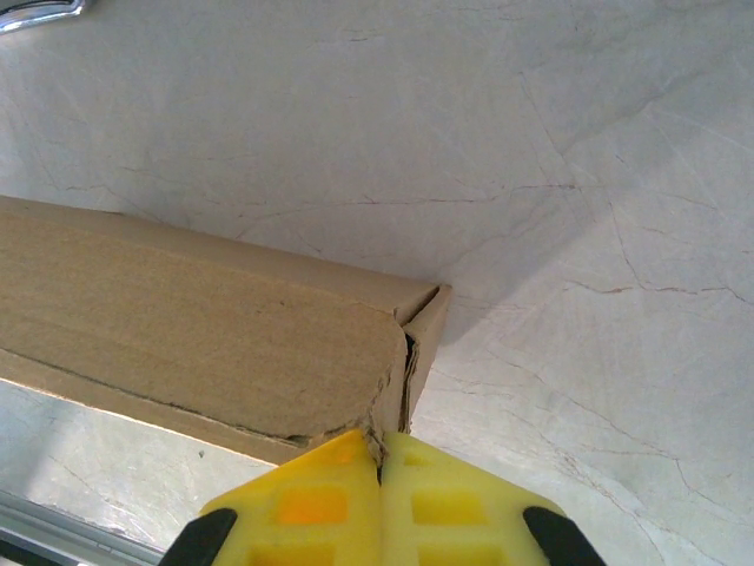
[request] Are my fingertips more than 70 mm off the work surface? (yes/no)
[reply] Yes.
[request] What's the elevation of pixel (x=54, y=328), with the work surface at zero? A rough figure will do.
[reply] 141 mm.
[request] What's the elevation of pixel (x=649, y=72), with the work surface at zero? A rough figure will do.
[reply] 0 mm.
